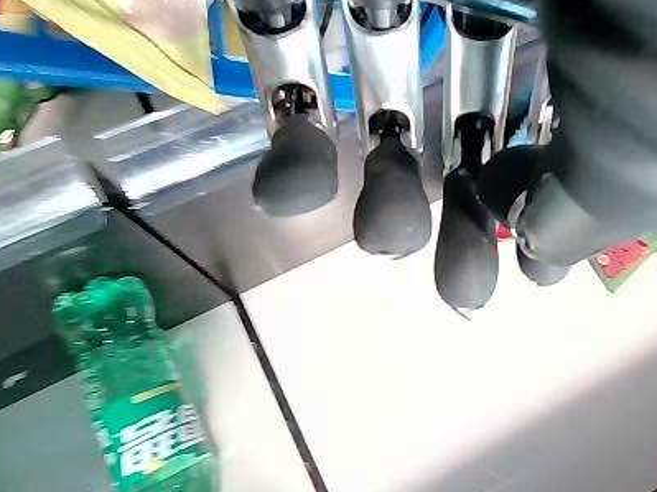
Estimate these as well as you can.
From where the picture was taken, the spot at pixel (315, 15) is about 12cm away.
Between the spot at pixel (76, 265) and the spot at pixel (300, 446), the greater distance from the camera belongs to the spot at pixel (300, 446).
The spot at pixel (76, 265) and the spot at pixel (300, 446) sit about 28cm from each other.
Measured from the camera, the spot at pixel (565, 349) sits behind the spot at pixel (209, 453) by 18cm.
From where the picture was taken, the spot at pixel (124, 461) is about 33cm away.
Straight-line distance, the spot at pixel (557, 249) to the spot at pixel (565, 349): 49cm.
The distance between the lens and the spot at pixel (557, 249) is 9cm.
